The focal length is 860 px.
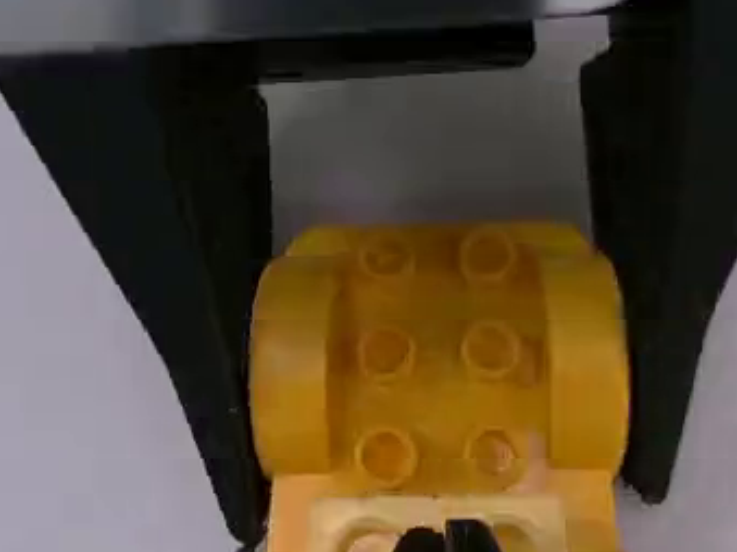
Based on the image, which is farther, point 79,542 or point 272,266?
point 79,542

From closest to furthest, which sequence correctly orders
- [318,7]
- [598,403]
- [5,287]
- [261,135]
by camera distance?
1. [318,7]
2. [598,403]
3. [261,135]
4. [5,287]

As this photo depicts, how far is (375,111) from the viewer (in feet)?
0.58

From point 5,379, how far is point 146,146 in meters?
0.08

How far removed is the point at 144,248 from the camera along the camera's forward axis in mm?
109

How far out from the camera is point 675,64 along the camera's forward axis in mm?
94

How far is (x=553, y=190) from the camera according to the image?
0.17 m

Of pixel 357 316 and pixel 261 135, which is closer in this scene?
pixel 357 316

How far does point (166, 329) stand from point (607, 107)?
0.236 ft

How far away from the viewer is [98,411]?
157 mm

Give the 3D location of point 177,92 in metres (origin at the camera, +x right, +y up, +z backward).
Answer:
(-0.022, 0.022, -0.103)

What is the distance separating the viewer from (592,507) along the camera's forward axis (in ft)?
0.37

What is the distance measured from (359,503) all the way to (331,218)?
7.0cm

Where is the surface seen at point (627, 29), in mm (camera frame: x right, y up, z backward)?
(34, 33, -110)

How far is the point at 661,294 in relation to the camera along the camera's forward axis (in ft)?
0.37

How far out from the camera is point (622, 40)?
11.4 cm

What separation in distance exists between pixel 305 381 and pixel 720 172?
2.31 inches

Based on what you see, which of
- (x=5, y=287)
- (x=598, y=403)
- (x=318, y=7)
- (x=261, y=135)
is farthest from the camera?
(x=5, y=287)

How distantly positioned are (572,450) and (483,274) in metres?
0.03

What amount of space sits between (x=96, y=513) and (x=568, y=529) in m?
0.08

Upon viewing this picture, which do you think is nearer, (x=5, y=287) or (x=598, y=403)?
(x=598, y=403)

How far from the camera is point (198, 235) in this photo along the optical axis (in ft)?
0.36

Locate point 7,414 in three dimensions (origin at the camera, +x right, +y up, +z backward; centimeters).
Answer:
(-6.4, -2.5, -15.9)
